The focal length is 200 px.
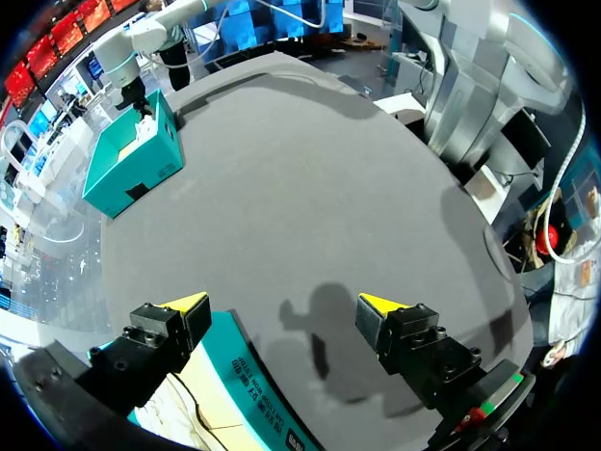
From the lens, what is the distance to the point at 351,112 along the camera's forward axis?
52.2 cm

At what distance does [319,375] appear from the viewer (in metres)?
0.278

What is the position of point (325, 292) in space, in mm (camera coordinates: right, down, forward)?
(43, 116, 338)

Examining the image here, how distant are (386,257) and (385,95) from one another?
2285mm

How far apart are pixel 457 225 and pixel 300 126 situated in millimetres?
470

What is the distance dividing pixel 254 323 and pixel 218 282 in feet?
0.339

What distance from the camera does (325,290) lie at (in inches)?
13.36

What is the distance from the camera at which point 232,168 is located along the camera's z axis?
1.505 ft

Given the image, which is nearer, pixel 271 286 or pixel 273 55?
pixel 271 286

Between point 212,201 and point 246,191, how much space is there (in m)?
0.082

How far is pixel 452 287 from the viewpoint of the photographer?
1.036ft

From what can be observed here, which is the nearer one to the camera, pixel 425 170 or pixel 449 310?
pixel 449 310

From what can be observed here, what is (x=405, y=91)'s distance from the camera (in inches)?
39.14

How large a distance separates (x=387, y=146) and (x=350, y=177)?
15.4cm

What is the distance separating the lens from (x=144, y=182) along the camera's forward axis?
0.425 m

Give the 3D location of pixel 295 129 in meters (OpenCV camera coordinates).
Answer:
(-0.012, -0.255, 0.500)

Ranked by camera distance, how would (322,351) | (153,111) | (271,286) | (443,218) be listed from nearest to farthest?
1. (322,351)
2. (271,286)
3. (443,218)
4. (153,111)

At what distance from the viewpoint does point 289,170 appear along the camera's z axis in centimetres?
44.5

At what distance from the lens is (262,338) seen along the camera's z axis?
310 millimetres

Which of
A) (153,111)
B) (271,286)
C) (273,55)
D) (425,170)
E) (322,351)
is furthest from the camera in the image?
(273,55)

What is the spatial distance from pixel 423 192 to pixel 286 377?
1.545 feet

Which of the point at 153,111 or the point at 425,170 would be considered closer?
the point at 425,170

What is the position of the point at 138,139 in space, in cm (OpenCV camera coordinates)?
(-48.3, -25.9, 42.4)
